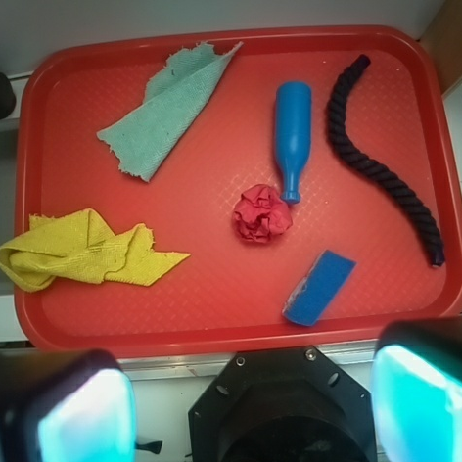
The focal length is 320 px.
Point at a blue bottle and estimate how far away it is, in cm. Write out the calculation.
Position in the image: (293, 132)
Edge pixels: (293, 81), (293, 203)
Apparent size = 203 - 81 = 122 px
Physical size ≈ 10.7 cm
Distance from the camera = focal length × physical size / apparent size = 320 × 10.7 / 122 = 28.1 cm
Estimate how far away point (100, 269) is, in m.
0.275
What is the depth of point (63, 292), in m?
0.286
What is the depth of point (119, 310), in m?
0.284
